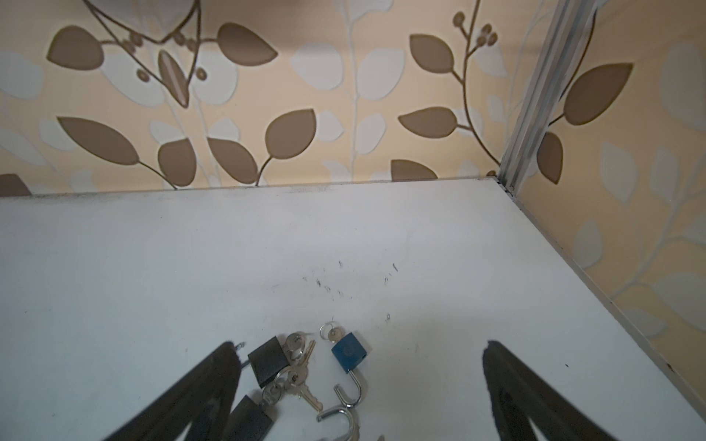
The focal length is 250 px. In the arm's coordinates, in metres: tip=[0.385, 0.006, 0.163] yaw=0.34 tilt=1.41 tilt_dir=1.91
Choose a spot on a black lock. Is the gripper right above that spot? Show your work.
Black lock: at (268, 360)
Spot straight below the gripper: below the picture
Gap right in the picture ≈ -0.085 m
Gap up in the picture ≈ 0.062 m
Picture right, in the arm's axes = (cos(yaw), sin(yaw)) = (cos(0.34), sin(0.34)) = (0.943, 0.333)
Picture up, in the arm's axes = (-sin(yaw), cos(yaw)) = (-0.333, 0.943)
Move = gap right × picture right + gap up × picture up = -0.085 × (0.943, 0.333) + 0.062 × (-0.333, 0.943) = (-0.101, 0.030) m
New position = tip + move = (0.385, 0.006) + (-0.101, 0.030) = (0.284, 0.036) m
Length of the move = √((-0.101)² + 0.030²) = 0.105 m
Lined up (within 0.02 m)? 0.105 ≥ 0.02, so no
